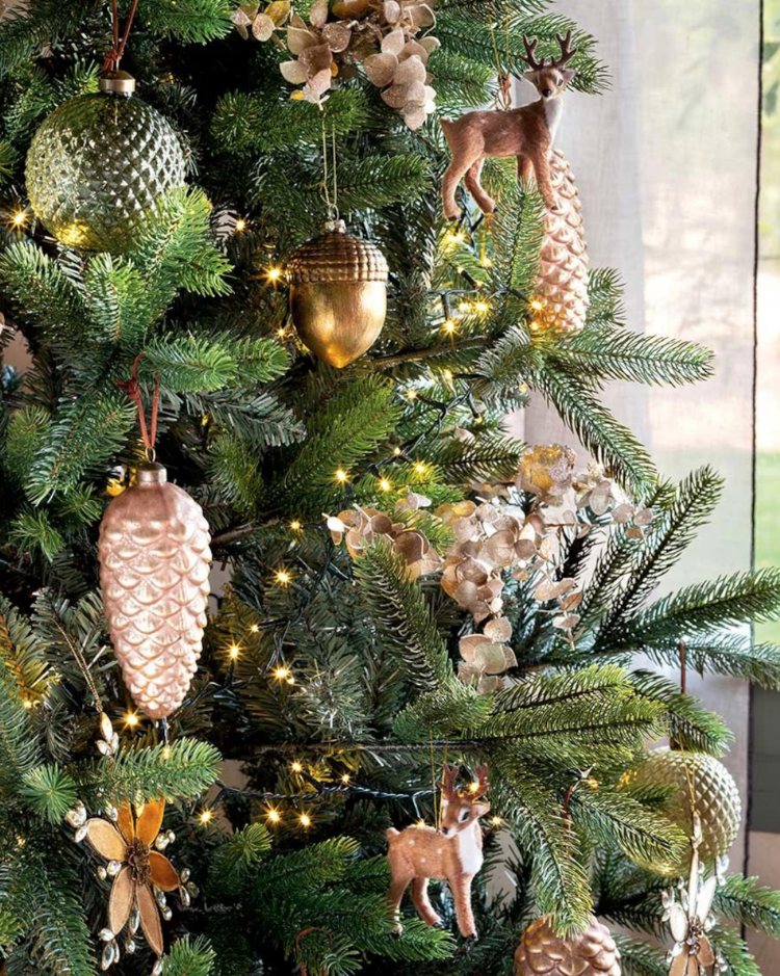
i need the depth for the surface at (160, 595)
That's 83.4 centimeters.
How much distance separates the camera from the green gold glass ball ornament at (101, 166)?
Close to 84.6 centimeters.
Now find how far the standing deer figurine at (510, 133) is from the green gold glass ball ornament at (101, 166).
roughly 22.3 centimeters
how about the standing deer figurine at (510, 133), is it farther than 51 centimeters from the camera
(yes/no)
yes
